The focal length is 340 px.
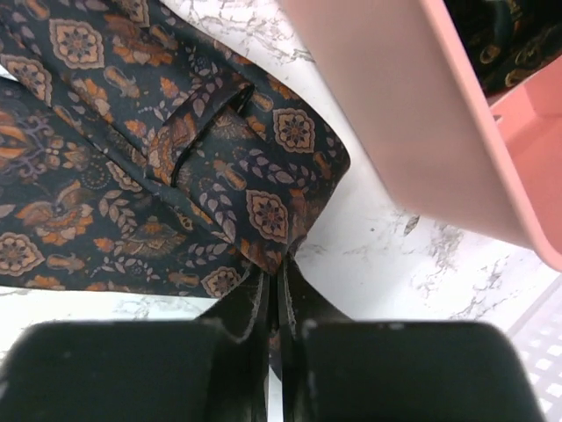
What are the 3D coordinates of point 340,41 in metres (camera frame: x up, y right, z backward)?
(0.065, 0.023, -0.130)

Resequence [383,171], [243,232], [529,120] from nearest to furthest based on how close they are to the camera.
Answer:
[243,232] < [383,171] < [529,120]

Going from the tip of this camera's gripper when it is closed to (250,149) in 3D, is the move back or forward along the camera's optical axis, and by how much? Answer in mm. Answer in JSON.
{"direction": "back", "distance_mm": 26}

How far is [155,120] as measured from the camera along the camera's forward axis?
0.12m

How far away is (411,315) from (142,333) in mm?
192

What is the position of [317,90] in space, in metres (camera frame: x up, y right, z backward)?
(0.058, 0.018, -0.164)

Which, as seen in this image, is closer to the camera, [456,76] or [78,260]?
[456,76]

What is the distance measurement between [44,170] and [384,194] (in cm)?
15.5

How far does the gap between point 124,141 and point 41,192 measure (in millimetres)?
38

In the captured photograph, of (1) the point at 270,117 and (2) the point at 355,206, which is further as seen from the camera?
(2) the point at 355,206

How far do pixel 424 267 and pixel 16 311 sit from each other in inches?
7.79

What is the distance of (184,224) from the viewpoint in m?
0.15

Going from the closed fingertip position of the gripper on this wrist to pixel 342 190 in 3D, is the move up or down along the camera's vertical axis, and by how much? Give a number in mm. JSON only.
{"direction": "up", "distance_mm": 32}

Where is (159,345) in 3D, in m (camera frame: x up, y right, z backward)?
(-0.013, -0.011, -0.033)

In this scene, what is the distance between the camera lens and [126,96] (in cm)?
12.0

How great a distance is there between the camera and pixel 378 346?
0.106 ft

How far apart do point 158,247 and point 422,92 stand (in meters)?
0.12

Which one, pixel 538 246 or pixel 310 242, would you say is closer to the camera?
pixel 538 246

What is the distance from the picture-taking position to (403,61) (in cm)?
10.6

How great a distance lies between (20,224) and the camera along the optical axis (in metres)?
0.13

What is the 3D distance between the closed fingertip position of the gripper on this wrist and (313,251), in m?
0.03

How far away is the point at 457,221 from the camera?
141mm

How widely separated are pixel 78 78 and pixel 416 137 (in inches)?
4.85

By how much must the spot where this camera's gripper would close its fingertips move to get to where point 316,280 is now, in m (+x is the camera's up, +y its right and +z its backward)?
(-0.015, 0.021, -0.027)

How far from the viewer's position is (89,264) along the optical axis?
0.452 ft

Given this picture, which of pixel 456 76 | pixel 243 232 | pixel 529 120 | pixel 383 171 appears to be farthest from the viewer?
pixel 529 120

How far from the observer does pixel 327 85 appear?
165mm
